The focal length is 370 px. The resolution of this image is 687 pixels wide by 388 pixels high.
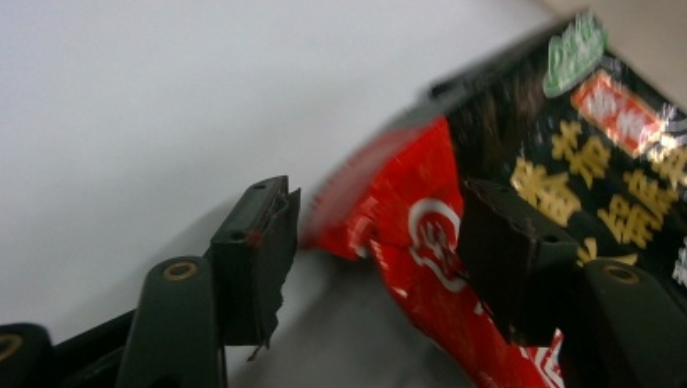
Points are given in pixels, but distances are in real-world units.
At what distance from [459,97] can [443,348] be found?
0.234ft

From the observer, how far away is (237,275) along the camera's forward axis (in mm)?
67

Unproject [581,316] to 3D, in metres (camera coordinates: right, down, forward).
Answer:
(0.042, 0.022, 0.065)

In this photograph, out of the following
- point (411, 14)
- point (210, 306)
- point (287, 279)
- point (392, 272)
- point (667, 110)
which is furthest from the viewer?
point (411, 14)

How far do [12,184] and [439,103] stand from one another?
127mm

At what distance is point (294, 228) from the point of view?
95 millimetres

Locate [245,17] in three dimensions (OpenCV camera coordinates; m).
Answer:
(-0.039, -0.070, 0.144)

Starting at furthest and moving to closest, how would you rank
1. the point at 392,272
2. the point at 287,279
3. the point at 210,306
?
the point at 287,279
the point at 392,272
the point at 210,306

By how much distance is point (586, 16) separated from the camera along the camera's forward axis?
13.9cm

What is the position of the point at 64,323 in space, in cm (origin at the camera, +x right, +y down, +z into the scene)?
(-7.0, 3.3, 9.1)

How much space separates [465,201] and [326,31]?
9.8 cm

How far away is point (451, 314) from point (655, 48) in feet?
0.53

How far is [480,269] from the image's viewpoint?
3.27 inches

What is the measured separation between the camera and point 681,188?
0.412ft

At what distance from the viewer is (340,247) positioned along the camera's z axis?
0.08m

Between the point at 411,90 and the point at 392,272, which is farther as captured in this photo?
the point at 411,90

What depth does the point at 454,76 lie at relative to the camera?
0.15 metres

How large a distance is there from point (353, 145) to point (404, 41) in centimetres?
6.0

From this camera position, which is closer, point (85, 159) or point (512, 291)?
point (512, 291)

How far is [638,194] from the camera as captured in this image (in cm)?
12.3

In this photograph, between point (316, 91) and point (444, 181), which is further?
point (316, 91)

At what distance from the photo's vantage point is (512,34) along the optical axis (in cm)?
17.4

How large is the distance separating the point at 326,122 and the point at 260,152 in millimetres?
27
